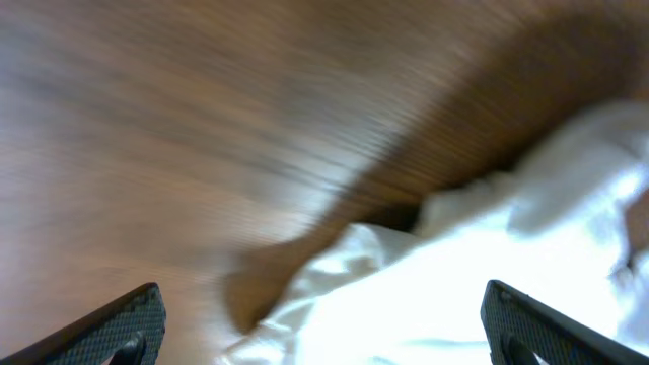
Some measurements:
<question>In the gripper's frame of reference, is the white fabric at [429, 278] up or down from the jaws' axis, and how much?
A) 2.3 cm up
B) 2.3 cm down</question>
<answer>B)</answer>
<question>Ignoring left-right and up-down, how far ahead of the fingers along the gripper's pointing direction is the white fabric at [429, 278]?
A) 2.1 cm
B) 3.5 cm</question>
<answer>B)</answer>
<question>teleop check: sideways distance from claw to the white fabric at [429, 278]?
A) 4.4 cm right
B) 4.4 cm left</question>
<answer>A)</answer>
